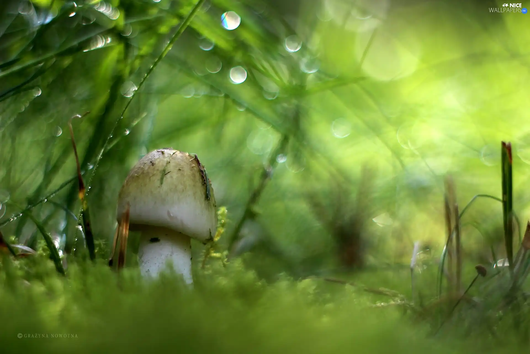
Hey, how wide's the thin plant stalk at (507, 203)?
Roughly 3mm.
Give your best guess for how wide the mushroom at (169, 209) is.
Roughly 39mm.
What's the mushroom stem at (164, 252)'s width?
Roughly 21mm.
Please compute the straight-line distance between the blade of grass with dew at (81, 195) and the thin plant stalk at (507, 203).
Roughly 154mm.
